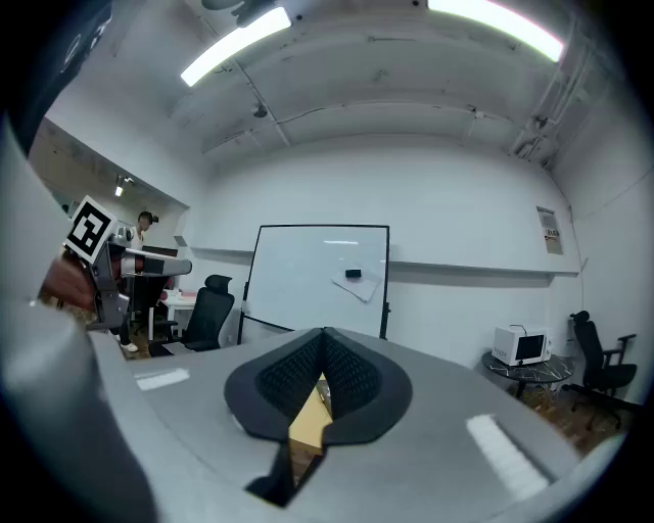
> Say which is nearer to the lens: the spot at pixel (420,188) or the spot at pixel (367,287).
The spot at pixel (367,287).
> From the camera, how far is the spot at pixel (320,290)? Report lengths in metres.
1.19 metres.
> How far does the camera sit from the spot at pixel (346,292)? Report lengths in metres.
1.13 metres.
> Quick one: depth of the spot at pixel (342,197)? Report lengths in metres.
1.57 metres.
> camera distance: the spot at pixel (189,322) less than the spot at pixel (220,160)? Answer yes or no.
Yes.
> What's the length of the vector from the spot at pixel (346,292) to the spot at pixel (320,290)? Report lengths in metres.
0.21 metres.
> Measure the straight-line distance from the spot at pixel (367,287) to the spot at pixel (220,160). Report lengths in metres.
3.48 metres.
